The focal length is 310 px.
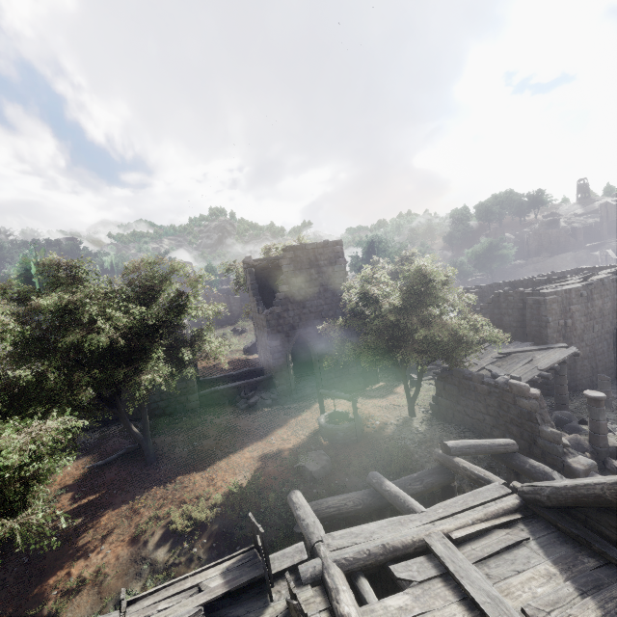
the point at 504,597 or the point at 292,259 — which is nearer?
the point at 504,597

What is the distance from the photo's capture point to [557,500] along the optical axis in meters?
5.75

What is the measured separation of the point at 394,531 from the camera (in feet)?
19.7

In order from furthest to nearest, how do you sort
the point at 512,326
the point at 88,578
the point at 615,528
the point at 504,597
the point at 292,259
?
the point at 512,326 > the point at 292,259 > the point at 88,578 > the point at 615,528 > the point at 504,597

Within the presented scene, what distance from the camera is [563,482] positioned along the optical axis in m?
5.71

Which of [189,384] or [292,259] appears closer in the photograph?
[189,384]

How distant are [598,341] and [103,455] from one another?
98.3 ft

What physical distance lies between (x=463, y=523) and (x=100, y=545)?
10.4 meters

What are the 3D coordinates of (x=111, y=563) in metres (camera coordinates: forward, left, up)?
(8.79, 5.62, -7.26)

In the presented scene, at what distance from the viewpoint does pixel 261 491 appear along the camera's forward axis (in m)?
10.7

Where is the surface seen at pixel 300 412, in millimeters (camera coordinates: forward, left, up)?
(16375, 435, -5501)

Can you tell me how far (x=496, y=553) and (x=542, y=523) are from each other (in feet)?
4.42

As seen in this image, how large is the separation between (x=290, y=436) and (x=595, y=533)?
10.9 m

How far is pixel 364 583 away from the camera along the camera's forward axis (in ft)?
17.2

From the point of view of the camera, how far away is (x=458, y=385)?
13.5 meters

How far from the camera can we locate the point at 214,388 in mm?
19438

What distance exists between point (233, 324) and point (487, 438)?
44.5 m

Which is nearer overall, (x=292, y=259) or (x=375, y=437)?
(x=375, y=437)

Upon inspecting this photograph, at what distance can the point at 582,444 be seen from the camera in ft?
38.1

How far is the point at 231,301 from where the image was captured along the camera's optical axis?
174 feet

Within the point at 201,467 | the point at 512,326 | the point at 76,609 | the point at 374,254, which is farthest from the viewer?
the point at 374,254

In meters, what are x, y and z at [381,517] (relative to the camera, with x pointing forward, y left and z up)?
(8.53, -2.01, -5.77)

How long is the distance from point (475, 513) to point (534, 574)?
122 centimetres
